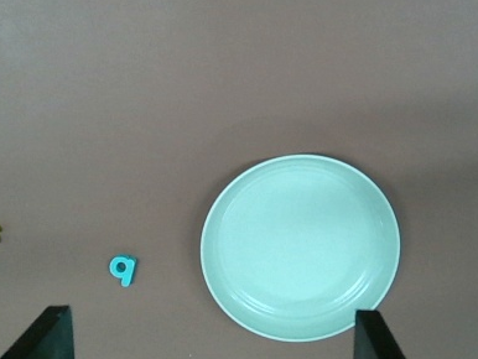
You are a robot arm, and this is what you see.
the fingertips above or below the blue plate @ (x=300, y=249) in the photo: below
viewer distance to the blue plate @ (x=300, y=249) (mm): 496
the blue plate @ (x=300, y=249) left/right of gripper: right
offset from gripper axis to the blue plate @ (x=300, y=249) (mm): right: 66; down: 86
